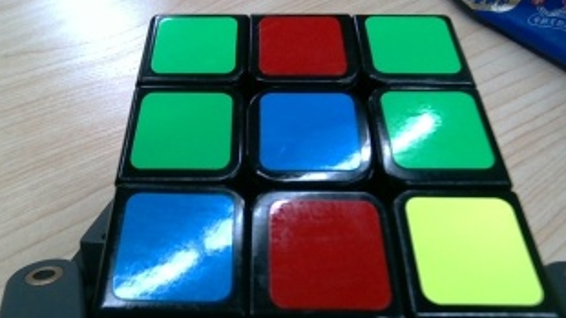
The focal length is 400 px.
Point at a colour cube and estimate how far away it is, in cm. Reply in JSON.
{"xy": [314, 167], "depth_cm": 6.9}
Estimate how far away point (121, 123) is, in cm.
16.5
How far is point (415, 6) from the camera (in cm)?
21.3
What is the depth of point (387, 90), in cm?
7.6
